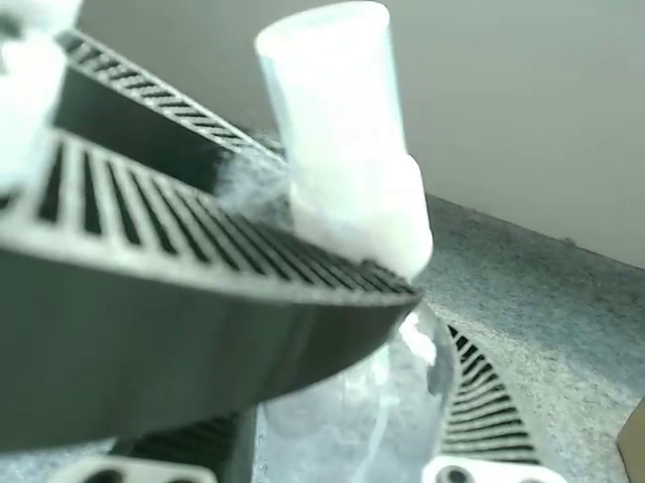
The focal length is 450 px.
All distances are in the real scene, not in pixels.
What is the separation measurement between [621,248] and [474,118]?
18.0 cm

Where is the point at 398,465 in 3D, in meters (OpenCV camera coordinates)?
(0.012, 0.042, 0.086)

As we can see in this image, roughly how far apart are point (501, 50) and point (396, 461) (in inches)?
15.75

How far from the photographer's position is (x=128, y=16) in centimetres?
59.3

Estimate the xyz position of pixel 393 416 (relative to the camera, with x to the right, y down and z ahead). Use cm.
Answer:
(1.1, 3.3, 8.6)

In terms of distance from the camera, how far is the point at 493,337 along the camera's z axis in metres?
0.315

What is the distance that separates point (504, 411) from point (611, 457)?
0.221 m

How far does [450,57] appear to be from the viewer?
1.384 feet

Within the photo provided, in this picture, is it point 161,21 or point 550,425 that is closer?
point 550,425

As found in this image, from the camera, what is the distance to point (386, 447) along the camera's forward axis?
8.5cm

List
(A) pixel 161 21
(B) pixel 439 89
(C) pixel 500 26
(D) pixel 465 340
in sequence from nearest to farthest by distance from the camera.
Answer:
(D) pixel 465 340 → (C) pixel 500 26 → (B) pixel 439 89 → (A) pixel 161 21

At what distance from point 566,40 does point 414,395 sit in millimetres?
386

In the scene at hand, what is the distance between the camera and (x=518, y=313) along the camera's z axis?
0.341m

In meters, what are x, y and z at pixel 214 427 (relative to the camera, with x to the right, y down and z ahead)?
(-0.022, 0.034, 0.083)

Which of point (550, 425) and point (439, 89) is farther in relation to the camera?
point (439, 89)

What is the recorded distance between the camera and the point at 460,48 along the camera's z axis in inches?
16.32

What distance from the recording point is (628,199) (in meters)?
0.399

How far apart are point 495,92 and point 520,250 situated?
14.6 cm

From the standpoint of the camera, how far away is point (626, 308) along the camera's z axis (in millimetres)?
361

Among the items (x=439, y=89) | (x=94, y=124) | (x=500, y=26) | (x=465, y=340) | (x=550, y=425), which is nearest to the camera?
(x=94, y=124)

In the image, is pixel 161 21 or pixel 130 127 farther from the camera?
pixel 161 21

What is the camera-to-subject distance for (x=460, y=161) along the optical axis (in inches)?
18.08

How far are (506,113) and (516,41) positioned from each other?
0.060 m
